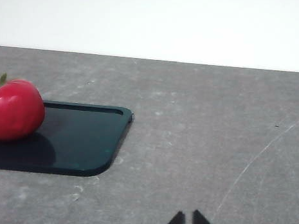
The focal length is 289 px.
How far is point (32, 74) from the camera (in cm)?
55.1
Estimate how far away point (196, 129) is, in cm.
42.7
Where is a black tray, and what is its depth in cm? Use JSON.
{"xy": [73, 142], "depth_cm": 36.6}
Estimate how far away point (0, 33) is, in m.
0.68
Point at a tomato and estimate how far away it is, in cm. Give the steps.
Location: (8, 109)
Edge pixels: (10, 80), (10, 140)
Span in pixels = 140 - 80 = 60 px
Physical span: about 7.0 cm
Depth = focal length * physical span / span in pixels = 289 * 7.0 / 60 = 33.7 cm
